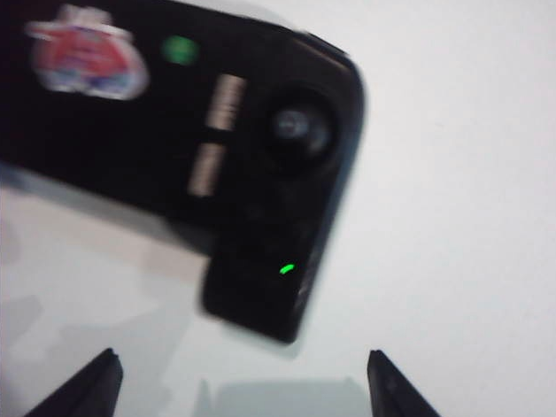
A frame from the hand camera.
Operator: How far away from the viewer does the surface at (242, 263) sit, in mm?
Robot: Its depth is about 137 mm.
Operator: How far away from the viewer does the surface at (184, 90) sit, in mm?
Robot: Its depth is about 151 mm.
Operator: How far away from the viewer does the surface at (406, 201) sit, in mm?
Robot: Its depth is about 168 mm.
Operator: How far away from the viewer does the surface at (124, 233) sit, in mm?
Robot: Its depth is about 203 mm.
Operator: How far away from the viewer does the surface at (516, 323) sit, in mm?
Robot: Its depth is about 166 mm.
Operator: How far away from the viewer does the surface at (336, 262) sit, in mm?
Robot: Its depth is about 180 mm.
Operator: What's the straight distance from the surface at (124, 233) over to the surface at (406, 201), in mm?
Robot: Best guess: 136 mm.
